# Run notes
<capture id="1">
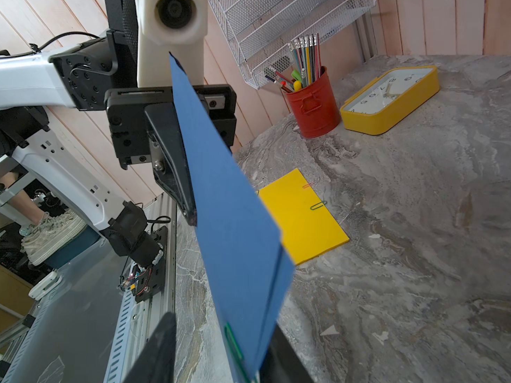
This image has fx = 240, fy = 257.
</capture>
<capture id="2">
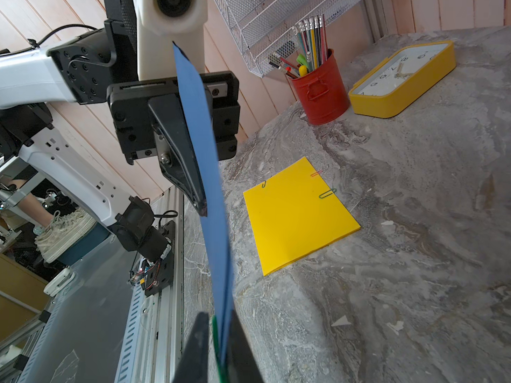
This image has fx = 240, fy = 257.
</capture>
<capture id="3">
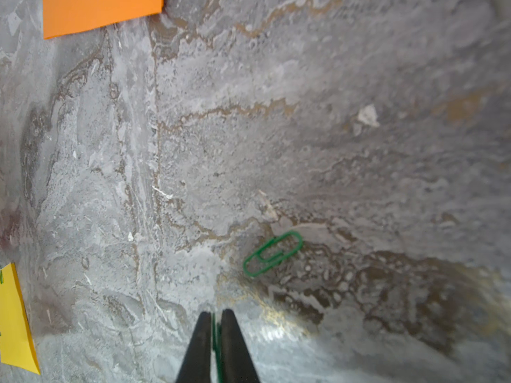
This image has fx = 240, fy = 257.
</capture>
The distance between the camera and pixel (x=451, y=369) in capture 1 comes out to 23.1 cm.
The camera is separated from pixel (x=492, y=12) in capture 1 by 47.4 cm.
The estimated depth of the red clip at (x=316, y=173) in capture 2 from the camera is 46.7 cm.
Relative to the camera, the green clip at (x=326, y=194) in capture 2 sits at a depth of 41.9 cm.
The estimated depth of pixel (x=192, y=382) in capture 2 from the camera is 6.0 cm.
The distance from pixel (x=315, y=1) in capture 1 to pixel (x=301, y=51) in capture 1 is 18.1 cm.
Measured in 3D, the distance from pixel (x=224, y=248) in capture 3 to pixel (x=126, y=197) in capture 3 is 8.0 cm.
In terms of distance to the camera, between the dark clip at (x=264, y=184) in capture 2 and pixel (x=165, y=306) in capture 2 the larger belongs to the dark clip at (x=264, y=184) in capture 2.
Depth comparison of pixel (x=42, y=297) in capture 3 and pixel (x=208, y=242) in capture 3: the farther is pixel (x=42, y=297) in capture 3.
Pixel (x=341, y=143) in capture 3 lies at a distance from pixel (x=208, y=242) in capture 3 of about 7.3 cm.
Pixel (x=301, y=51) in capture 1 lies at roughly 52.1 cm from the camera.
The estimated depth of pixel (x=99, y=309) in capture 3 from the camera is 17.9 cm.
